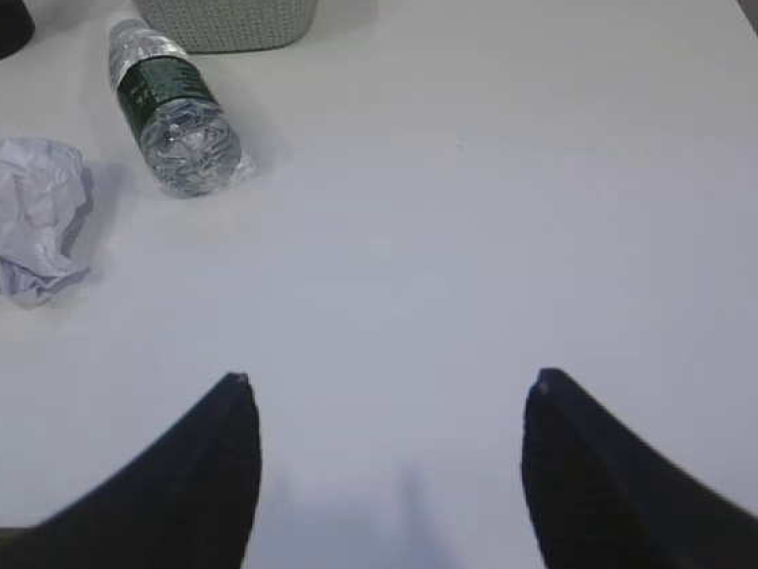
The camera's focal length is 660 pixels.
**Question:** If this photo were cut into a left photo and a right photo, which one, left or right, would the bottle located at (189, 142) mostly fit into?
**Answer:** Left

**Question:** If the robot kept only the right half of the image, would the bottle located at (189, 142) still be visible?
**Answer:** No

